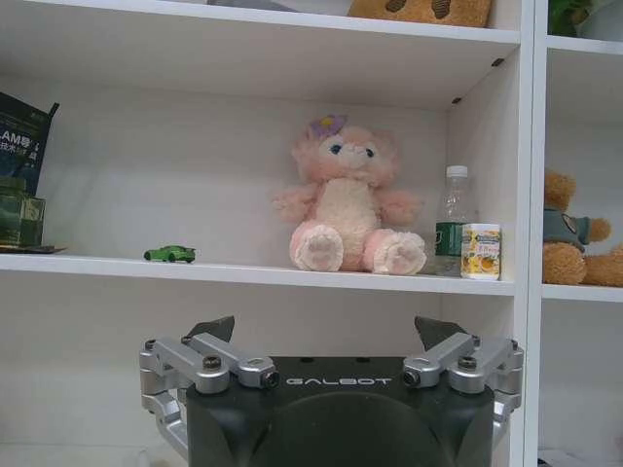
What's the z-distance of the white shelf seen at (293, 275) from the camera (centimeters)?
48.6 centimeters
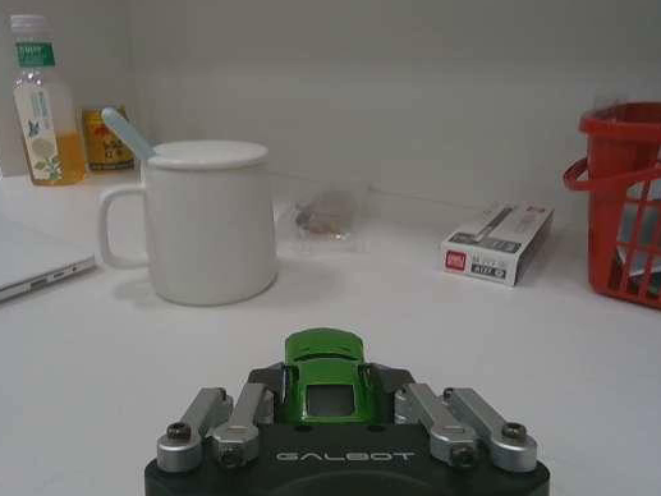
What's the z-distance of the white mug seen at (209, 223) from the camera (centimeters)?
31.1 centimeters
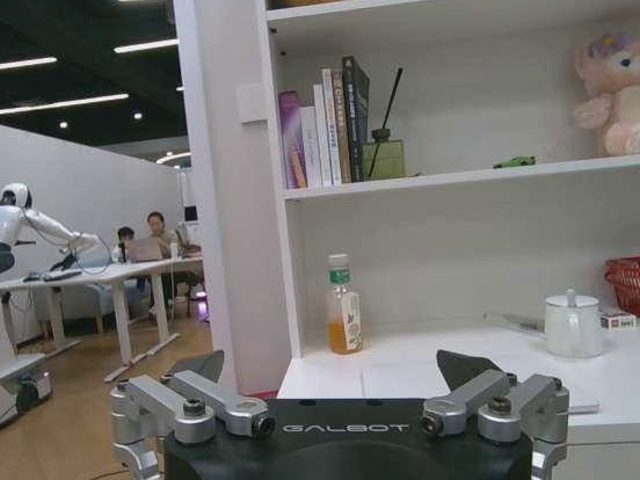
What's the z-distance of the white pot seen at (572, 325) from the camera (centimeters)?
79.3 centimeters
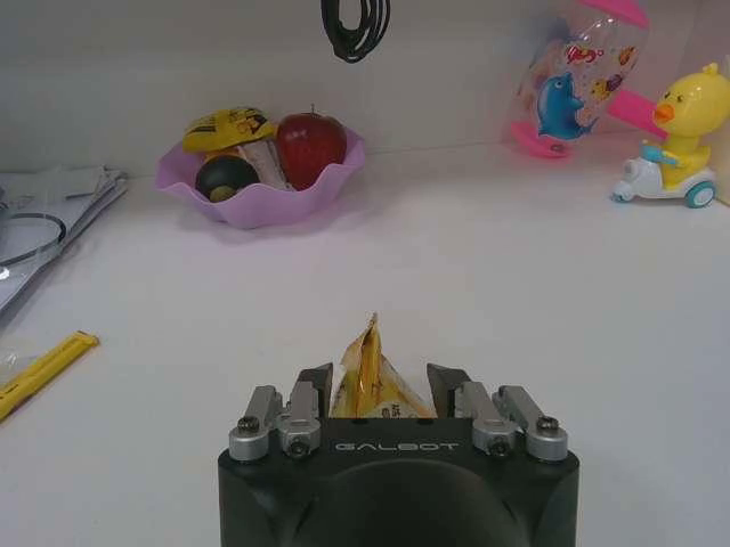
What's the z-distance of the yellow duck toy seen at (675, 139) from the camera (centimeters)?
40.8 centimeters
